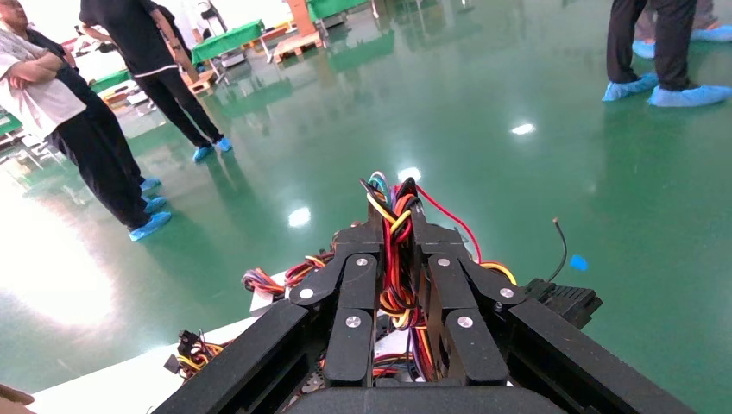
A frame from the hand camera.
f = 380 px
- What's the camera depth reading for the spot at 98,170?
- 257 cm
- Give the depth of the spot at 408,128 relative to the camera.
- 298 cm
- When you look at this picture and think about how far things are from the camera, which would you say is nearer, the spot at 150,213 or the spot at 223,239?
- The spot at 223,239
